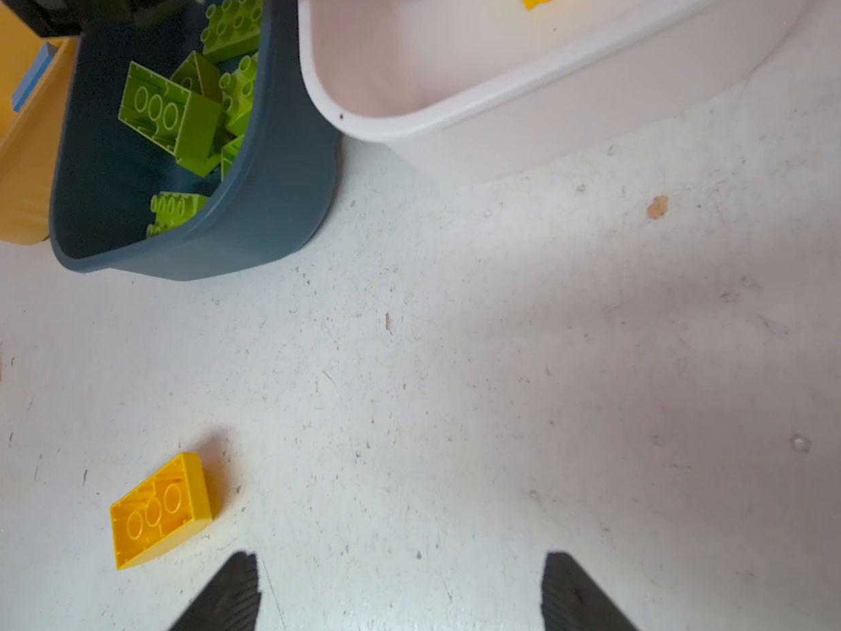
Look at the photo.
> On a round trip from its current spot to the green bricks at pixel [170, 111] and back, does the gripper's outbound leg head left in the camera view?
yes
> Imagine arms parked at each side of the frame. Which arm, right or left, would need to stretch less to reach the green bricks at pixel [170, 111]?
left
